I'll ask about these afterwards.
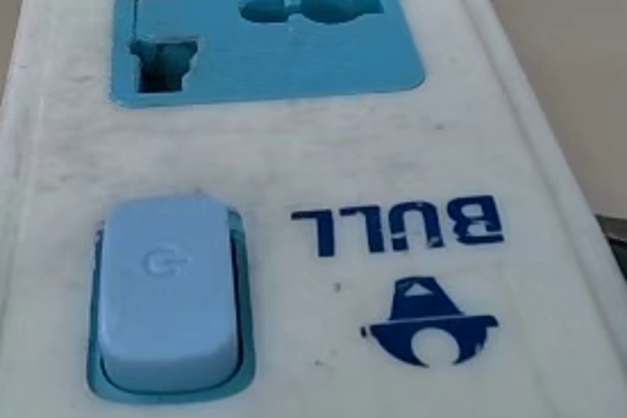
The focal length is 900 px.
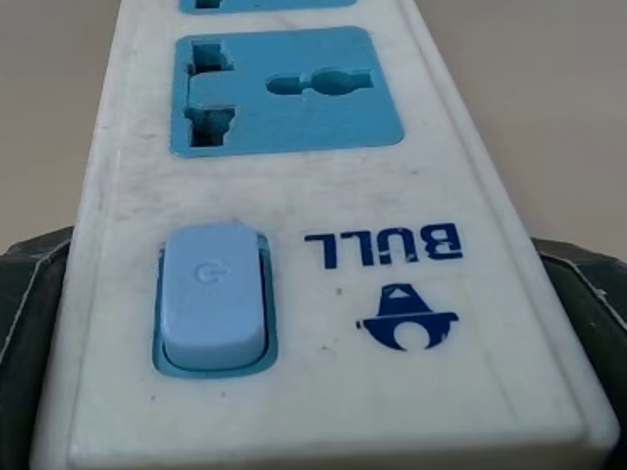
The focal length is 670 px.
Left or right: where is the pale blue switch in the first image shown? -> Left.
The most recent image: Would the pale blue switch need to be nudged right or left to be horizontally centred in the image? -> Right.
